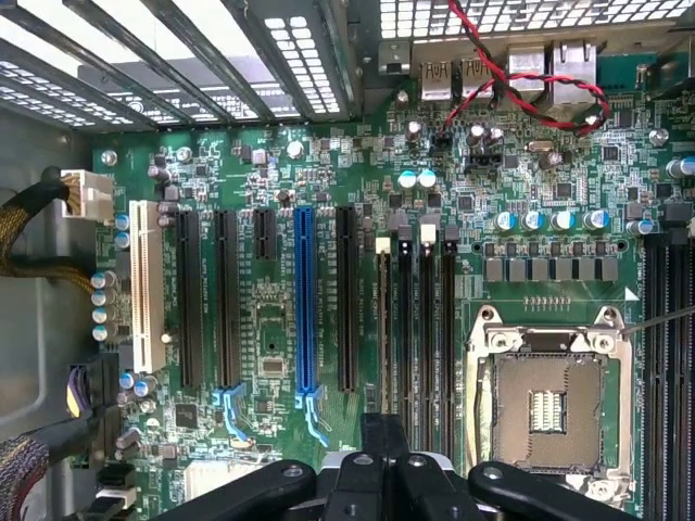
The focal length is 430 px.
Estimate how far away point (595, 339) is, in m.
0.197
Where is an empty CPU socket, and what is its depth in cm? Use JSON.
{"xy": [545, 407], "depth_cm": 20.6}
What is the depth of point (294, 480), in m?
0.088
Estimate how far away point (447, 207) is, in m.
0.209
